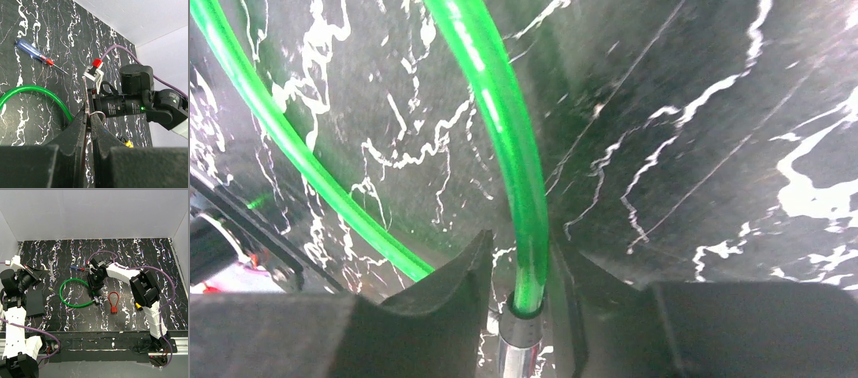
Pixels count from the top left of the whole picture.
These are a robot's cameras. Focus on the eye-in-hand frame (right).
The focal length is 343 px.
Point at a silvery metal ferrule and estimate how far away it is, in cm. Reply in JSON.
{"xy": [520, 340], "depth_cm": 15.1}
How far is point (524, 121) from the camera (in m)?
0.102
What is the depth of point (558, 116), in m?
0.119
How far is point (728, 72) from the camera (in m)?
0.089
